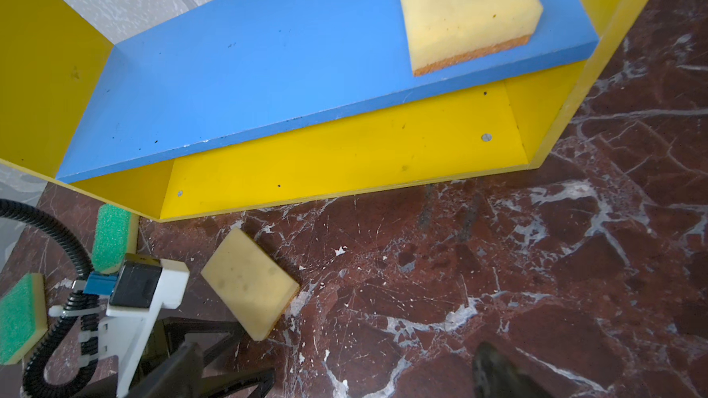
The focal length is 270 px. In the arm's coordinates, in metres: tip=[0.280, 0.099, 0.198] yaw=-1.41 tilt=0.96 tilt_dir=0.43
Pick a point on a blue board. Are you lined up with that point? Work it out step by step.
Blue board: pixel (289, 55)
Where the gripper would land if lowered vertically: (403, 343)
Offset right in the image ≈ -0.054 m
Offset up in the image ≈ 0.215 m
Image right, in the arm's axes = (cos(yaw), sin(yaw)) = (cos(-1.41), sin(-1.41)) = (0.160, -0.987)
Image up, in the arm's axes = (-sin(yaw), cos(yaw)) = (0.987, 0.160)
Move = offset right × image right + offset up × image up = -0.054 × (0.160, -0.987) + 0.215 × (0.987, 0.160) = (0.204, 0.088) m
Goal = tip + move = (0.280, 0.099) + (0.204, 0.088) = (0.484, 0.187) m
Distance to move = √(0.204² + 0.088²) = 0.222 m
Lined up (within 0.02 m)? 0.222 ≥ 0.02, so no
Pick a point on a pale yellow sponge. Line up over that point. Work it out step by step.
Pale yellow sponge: pixel (472, 9)
Where the gripper would land if lowered vertically: (403, 343)
Offset right in the image ≈ 0.084 m
Offset up in the image ≈ 0.173 m
Image right, in the arm's axes = (cos(yaw), sin(yaw)) = (cos(-1.41), sin(-1.41)) = (0.160, -0.987)
Image up, in the arm's axes = (-sin(yaw), cos(yaw)) = (0.987, 0.160)
Move = offset right × image right + offset up × image up = 0.084 × (0.160, -0.987) + 0.173 × (0.987, 0.160) = (0.184, -0.055) m
Goal = tip + move = (0.280, 0.099) + (0.184, -0.055) = (0.464, 0.044) m
Distance to move = √(0.184² + (-0.055)²) = 0.192 m
Already lined up (within 0.02 m)? 0.192 ≥ 0.02, so no
